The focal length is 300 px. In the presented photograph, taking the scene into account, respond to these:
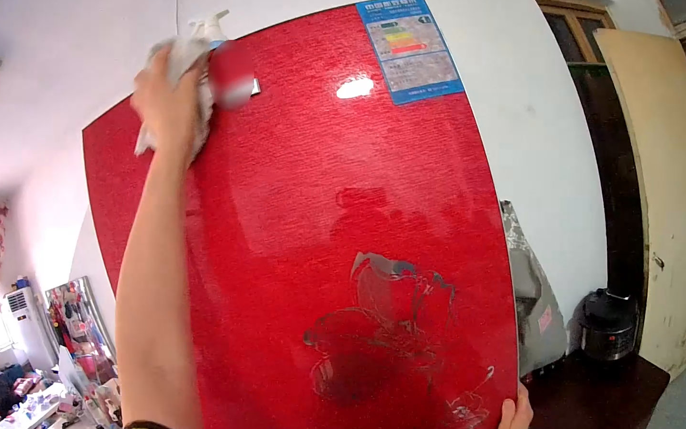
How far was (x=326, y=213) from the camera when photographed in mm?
348

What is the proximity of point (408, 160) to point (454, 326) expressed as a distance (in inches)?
8.68

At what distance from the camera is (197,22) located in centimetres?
46.0

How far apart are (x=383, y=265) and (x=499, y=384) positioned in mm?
274

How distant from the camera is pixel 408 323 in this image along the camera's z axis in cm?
35.0

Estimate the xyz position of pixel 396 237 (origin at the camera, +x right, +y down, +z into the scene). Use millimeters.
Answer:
(63, 27, 344)

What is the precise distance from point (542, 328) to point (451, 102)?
1.168 ft

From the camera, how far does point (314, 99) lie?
0.34 meters

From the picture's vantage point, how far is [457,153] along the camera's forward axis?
0.34m

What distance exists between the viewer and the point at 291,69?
339 millimetres

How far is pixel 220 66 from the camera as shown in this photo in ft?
1.14

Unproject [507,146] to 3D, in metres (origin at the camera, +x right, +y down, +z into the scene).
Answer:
(1.034, -0.437, 1.621)

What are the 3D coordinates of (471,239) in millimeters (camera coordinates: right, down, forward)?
(159, 30, 341)

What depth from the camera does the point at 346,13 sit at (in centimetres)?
33.2

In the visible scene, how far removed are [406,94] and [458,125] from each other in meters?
0.07

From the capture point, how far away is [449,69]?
0.33 meters

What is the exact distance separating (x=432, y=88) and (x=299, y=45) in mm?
178

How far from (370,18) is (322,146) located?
190 mm
